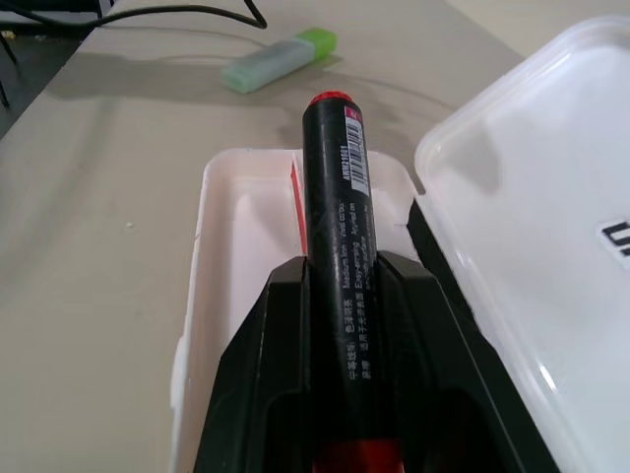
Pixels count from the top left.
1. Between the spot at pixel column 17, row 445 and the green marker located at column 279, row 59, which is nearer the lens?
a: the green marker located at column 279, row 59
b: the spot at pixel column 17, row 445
b
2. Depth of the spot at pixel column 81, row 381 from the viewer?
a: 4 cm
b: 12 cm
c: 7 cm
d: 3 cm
b
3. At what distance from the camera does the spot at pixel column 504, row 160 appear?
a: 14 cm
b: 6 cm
a
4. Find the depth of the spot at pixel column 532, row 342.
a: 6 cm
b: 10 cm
b
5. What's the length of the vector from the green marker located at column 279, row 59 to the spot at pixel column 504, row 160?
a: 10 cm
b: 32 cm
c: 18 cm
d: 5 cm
c
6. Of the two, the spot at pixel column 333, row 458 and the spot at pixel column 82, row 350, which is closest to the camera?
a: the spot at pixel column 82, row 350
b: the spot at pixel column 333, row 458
b
